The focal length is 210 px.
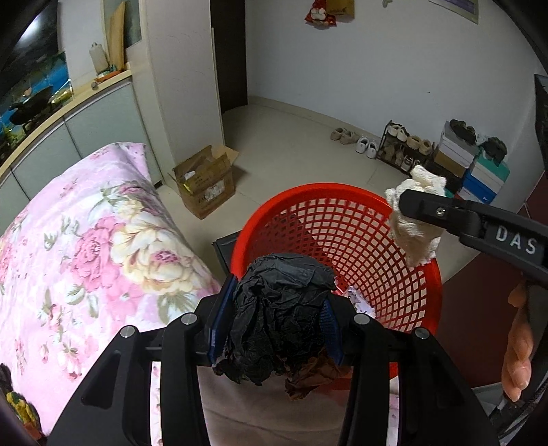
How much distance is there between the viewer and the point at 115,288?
5.06 inches

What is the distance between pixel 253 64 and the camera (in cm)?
169.9

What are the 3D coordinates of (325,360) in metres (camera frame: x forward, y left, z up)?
(0.082, -0.024, -0.061)

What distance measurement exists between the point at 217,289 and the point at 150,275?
56 mm

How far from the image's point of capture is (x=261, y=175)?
4.128 feet

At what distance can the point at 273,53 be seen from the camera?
1.49 metres

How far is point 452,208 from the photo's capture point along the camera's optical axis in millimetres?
77

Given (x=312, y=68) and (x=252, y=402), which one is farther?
(x=312, y=68)

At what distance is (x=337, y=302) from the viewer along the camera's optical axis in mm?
87

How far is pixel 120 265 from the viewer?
141 millimetres

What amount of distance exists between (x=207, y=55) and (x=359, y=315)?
3.419 ft

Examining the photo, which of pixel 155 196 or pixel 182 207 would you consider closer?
pixel 155 196

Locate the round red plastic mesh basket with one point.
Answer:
[343,196]

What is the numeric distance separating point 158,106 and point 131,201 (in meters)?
0.74

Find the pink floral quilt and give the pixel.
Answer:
(86, 247)

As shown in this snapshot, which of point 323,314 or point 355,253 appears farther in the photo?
point 355,253

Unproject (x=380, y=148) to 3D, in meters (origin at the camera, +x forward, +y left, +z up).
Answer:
(1.384, -0.817, 0.607)

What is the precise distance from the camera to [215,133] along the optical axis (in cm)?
100.6

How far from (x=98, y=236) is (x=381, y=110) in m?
1.85

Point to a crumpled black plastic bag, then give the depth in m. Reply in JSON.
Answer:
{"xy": [277, 319], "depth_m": 0.087}

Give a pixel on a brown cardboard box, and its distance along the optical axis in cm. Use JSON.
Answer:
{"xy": [206, 182], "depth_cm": 94.1}
